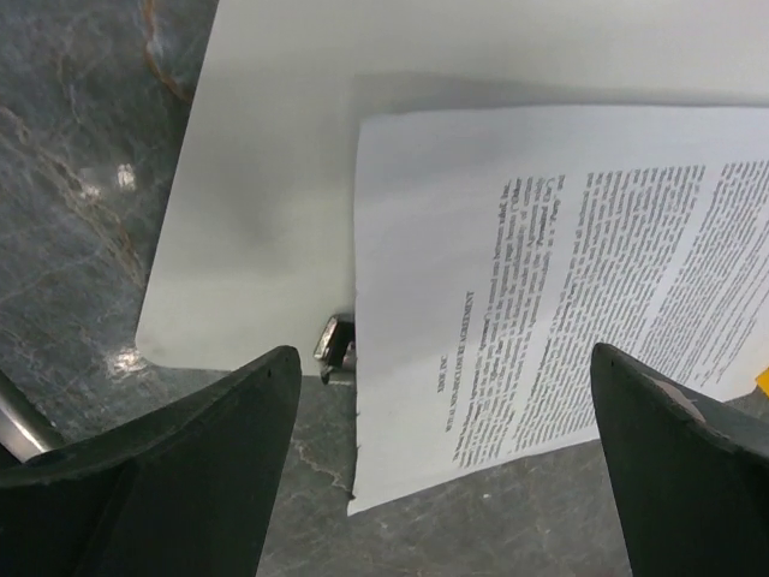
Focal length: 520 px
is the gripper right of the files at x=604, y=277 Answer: no
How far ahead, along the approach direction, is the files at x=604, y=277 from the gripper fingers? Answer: Approximately 0.07 m.
